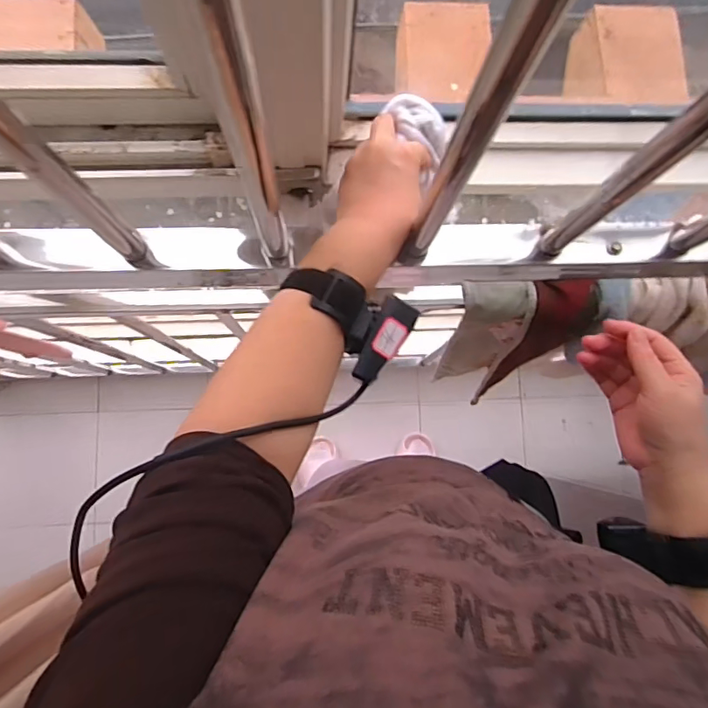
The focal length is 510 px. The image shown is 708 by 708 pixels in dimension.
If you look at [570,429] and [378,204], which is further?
[570,429]

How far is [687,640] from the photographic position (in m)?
0.240

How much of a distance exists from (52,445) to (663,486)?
4.916ft

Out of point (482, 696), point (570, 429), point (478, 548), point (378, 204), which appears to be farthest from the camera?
point (570, 429)

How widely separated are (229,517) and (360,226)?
23.2cm

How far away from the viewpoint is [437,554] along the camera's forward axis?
25.0 centimetres

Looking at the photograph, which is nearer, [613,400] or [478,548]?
[478,548]

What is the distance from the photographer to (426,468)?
0.485 m

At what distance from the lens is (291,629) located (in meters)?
0.219

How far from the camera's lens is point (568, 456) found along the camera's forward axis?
4.643 ft

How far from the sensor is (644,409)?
16.26 inches

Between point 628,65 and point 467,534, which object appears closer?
point 467,534

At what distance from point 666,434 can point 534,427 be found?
1103 millimetres

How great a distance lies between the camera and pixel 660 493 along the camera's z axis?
1.349ft

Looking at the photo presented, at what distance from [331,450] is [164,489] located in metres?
1.155

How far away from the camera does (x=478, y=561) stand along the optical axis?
262 mm

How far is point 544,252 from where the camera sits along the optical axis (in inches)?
18.32

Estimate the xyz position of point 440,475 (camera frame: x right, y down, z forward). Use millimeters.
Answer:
(80, 112, 469)

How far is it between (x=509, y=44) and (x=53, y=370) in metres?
1.311

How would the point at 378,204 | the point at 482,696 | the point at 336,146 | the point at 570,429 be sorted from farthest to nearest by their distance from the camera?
the point at 570,429 → the point at 336,146 → the point at 378,204 → the point at 482,696

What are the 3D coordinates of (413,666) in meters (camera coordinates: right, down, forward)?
(0.023, 0.123, 0.200)

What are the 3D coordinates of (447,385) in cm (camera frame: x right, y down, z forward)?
(27.4, 9.3, 148.1)

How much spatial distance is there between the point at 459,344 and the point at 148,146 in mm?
500
